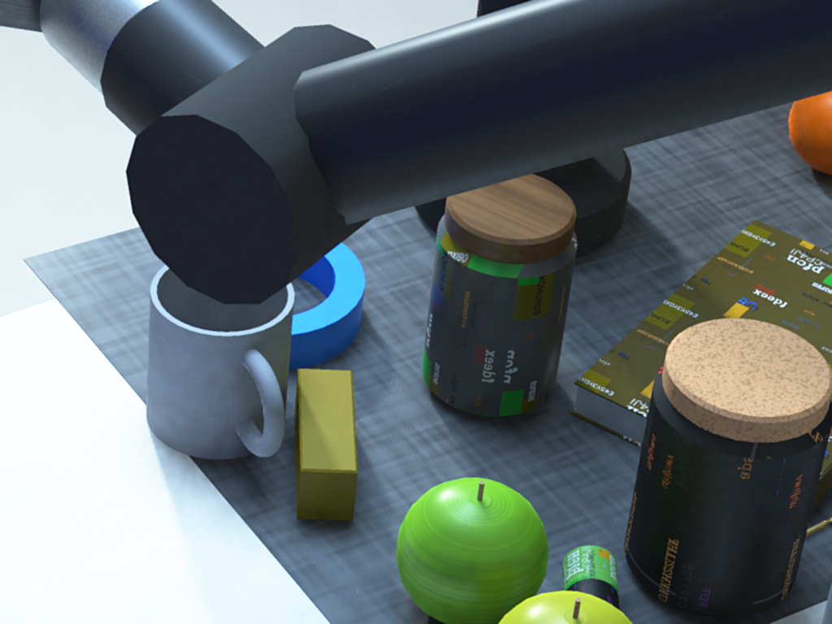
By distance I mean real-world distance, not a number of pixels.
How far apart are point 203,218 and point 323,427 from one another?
1.436 ft

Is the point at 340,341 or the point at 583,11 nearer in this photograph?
the point at 583,11

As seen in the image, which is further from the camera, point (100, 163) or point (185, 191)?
point (100, 163)

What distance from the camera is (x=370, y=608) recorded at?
1238 mm

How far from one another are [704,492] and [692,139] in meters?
0.435

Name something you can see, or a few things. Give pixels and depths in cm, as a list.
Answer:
- block [325, 445]: 128.1 cm
- mug [217, 370]: 128.2 cm

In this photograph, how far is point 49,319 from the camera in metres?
1.396

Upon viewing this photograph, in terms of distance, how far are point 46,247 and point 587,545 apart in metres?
1.742

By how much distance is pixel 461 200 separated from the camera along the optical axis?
1.317m

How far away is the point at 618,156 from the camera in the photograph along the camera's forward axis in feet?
4.950

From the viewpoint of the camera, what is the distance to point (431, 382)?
136.4 centimetres

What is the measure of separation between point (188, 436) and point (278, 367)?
5.7 cm

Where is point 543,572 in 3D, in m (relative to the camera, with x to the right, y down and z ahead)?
(0.059, 0.120, 1.217)

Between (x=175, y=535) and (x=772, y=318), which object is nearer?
(x=175, y=535)

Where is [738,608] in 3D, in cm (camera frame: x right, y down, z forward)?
(15.2, 14.0, 124.5)

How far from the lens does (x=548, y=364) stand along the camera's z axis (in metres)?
1.350

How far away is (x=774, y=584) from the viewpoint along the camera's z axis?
124.6 centimetres

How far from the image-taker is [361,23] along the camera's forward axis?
3365 mm
